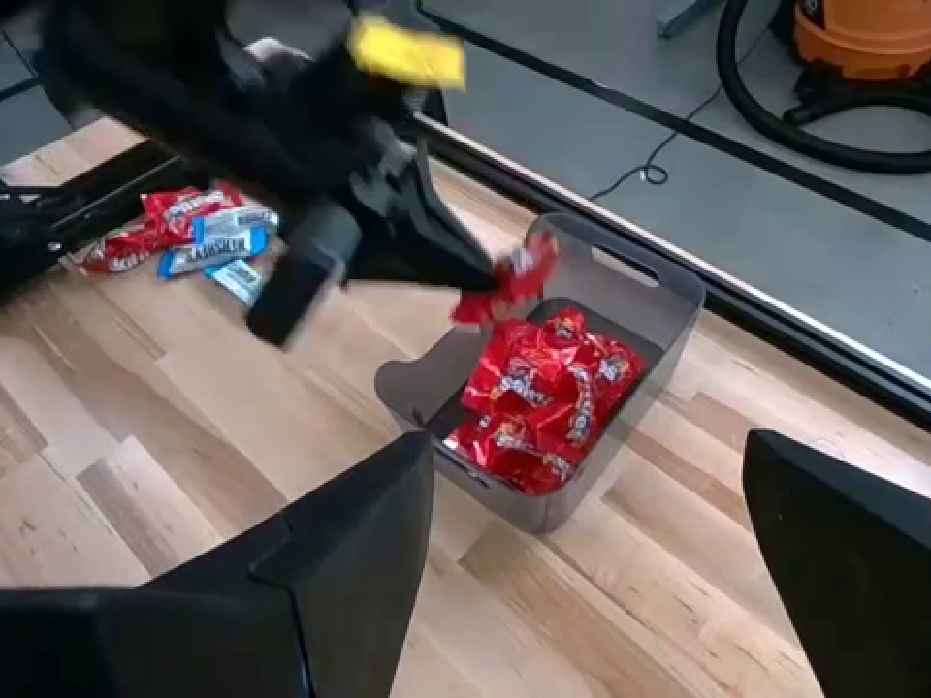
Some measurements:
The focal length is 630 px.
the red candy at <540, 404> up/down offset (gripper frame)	5 inches down
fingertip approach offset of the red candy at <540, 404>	11 inches
